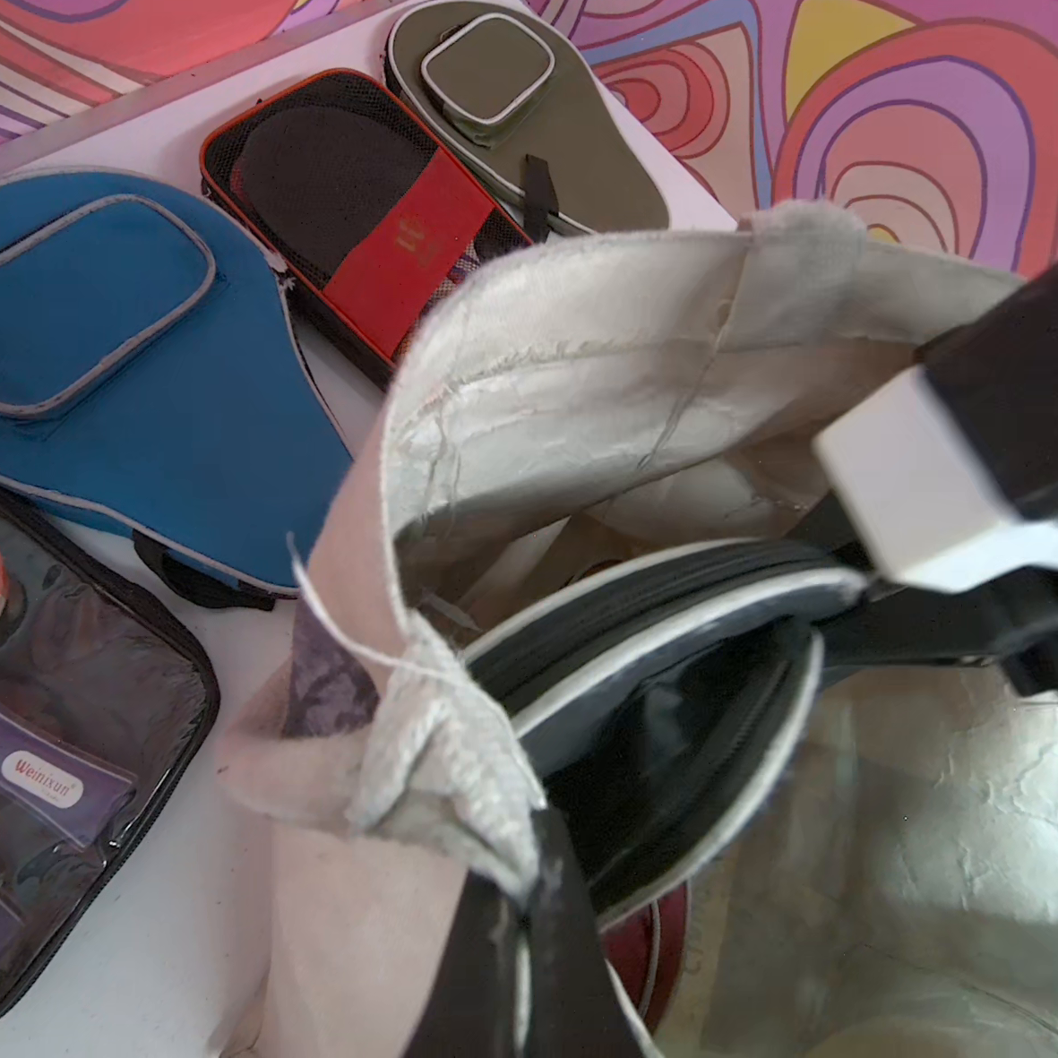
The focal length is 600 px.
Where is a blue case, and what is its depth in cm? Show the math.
Location: (86, 350)
Edges: (47, 508), (225, 215)
Apparent size = √((225 - 47)² + (508 - 215)²) = 343 px
True size ≈ 19.8 cm
Depth = focal length × true size / apparent size = 600 × 19.8 / 343 = 34.6 cm
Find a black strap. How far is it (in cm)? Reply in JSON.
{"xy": [194, 585], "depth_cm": 33.5}
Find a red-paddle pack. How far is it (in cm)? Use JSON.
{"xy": [331, 171], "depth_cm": 43.2}
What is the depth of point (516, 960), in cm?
6.8
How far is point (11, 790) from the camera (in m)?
0.269
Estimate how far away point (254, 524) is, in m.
0.341
